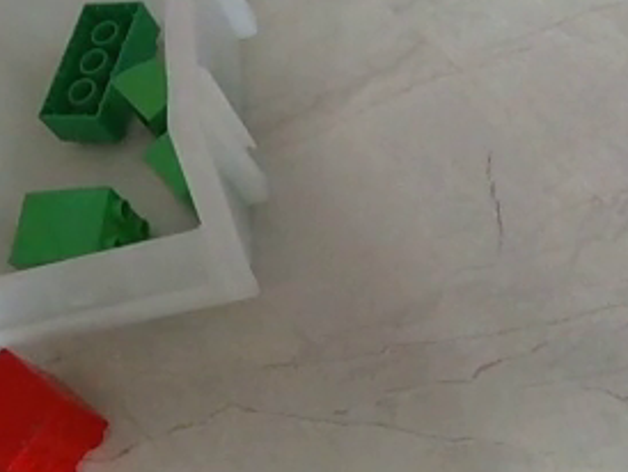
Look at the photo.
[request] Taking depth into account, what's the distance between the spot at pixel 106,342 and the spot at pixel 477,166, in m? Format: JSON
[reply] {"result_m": 0.164}
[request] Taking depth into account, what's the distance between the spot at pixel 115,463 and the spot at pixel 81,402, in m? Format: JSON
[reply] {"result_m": 0.027}
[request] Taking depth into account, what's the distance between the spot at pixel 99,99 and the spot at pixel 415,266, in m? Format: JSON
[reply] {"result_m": 0.162}
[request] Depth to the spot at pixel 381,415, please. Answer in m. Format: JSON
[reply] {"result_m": 0.314}
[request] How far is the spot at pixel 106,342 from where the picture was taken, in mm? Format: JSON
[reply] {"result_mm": 367}
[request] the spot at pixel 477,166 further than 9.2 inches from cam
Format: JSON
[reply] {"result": true}
